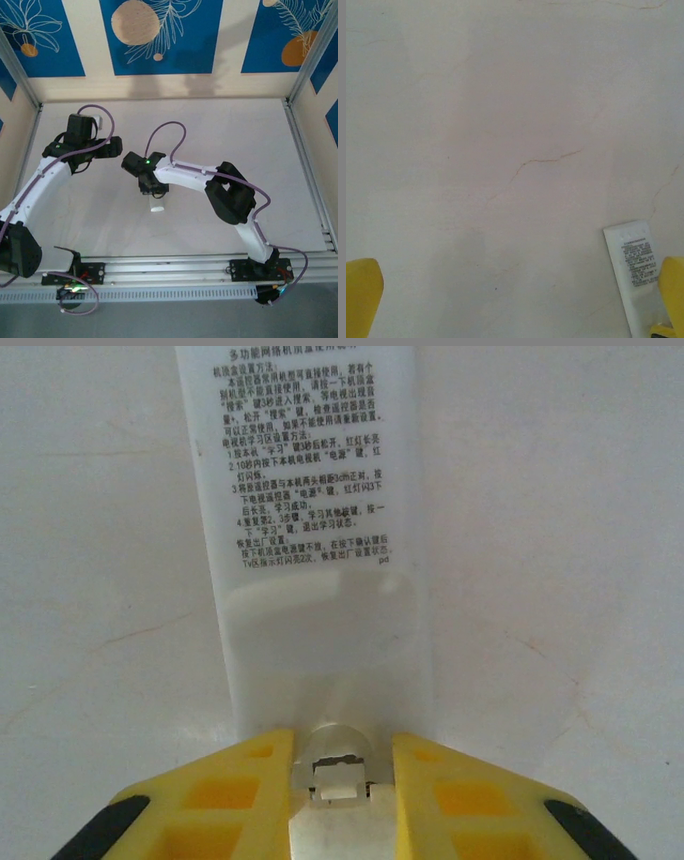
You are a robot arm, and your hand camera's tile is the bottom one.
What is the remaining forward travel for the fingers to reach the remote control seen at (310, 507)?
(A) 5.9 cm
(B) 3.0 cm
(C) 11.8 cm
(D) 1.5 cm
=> (D) 1.5 cm
